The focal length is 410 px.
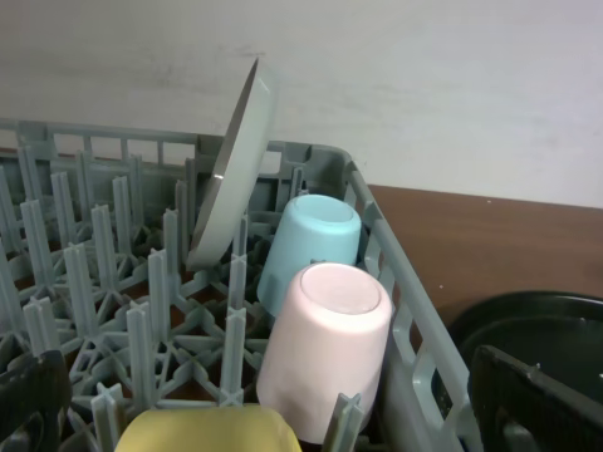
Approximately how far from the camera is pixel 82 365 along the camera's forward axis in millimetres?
268

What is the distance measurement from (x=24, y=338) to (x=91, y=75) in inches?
15.67

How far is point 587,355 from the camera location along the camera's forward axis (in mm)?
364

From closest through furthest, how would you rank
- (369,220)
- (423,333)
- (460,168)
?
(423,333)
(369,220)
(460,168)

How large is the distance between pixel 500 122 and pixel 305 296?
0.521 meters

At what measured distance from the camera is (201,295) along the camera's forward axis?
0.357m

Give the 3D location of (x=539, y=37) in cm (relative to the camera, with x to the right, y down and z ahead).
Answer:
(31.0, -24.7, 55.1)

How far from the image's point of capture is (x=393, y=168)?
636 millimetres

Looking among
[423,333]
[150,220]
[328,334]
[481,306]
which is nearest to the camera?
[328,334]

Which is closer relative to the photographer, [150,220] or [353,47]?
[150,220]

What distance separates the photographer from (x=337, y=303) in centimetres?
21.2

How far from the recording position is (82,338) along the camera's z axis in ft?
0.920

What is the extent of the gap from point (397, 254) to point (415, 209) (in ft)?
1.063

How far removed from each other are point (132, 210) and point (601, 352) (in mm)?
455

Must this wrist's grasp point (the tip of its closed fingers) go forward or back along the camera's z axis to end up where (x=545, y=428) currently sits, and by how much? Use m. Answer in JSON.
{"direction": "back", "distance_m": 0.021}

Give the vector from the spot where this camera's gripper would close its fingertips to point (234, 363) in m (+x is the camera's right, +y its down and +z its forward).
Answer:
(-0.031, 0.046, 0.139)

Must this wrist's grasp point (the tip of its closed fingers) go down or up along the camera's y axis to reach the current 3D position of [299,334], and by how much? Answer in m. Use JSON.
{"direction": "down", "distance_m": 0.021}

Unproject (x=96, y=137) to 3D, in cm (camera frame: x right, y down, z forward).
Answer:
(-22.4, -9.7, 42.9)

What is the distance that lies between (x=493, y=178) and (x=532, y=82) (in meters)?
0.146

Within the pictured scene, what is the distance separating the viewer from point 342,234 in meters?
0.288

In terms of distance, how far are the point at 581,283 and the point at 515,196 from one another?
0.227 metres

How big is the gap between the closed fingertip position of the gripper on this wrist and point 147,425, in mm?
67

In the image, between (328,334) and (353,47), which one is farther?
(353,47)

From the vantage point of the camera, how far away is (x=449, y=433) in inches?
7.60

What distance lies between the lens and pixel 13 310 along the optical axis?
26.9 centimetres

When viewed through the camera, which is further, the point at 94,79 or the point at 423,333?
the point at 94,79

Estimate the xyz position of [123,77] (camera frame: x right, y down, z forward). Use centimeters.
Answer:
(-24.4, -20.5, 54.2)
